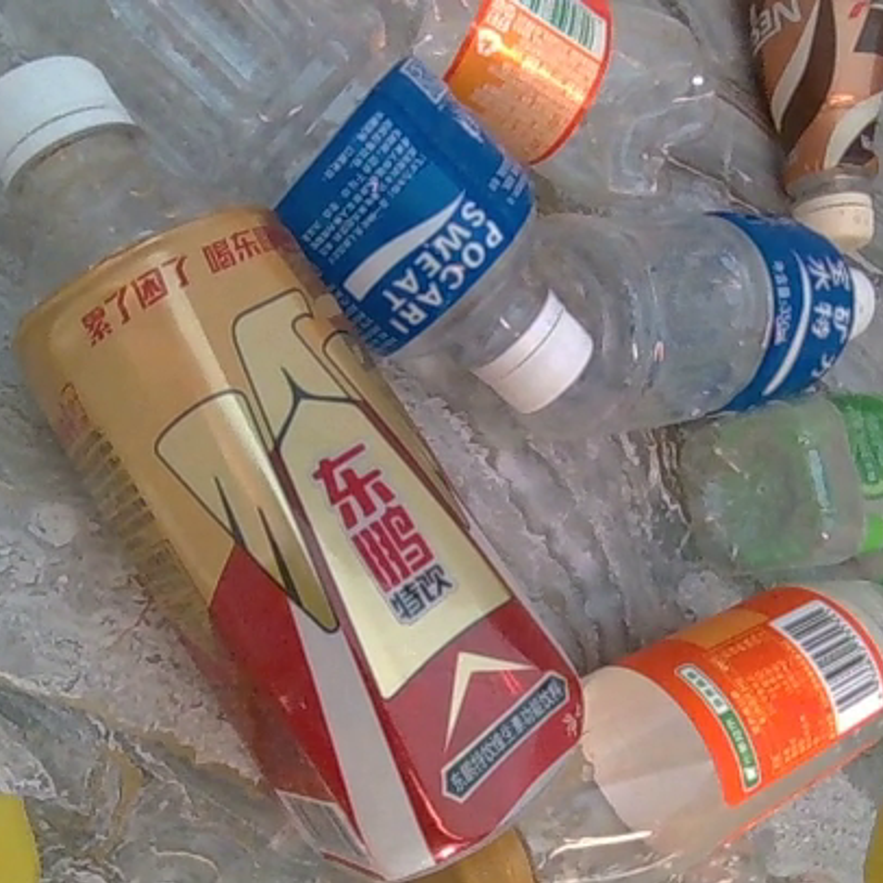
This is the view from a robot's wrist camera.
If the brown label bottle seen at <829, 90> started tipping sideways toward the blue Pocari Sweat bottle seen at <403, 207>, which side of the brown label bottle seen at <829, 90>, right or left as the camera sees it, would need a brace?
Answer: left
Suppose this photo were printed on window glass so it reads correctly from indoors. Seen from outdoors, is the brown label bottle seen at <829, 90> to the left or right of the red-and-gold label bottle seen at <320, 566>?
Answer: left
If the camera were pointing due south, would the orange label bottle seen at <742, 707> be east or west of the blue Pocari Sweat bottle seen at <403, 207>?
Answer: west
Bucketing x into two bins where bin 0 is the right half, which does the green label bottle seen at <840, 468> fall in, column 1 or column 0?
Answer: column 0
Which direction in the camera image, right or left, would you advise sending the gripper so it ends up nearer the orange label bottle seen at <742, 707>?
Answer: right
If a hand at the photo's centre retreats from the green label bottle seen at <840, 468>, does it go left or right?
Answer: left
